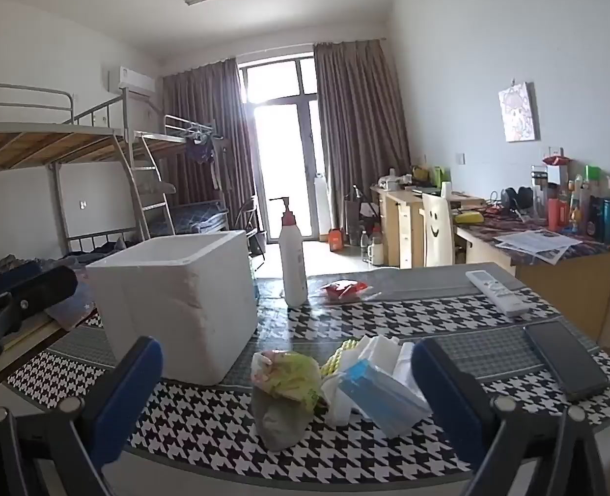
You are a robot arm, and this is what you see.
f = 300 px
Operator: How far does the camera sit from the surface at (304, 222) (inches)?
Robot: 167 inches
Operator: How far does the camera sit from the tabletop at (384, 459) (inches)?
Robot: 8 inches
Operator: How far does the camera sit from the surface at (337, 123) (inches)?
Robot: 145 inches
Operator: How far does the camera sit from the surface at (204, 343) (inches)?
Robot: 12 inches
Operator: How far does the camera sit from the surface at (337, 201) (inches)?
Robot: 155 inches
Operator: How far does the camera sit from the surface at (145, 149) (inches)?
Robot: 82 inches
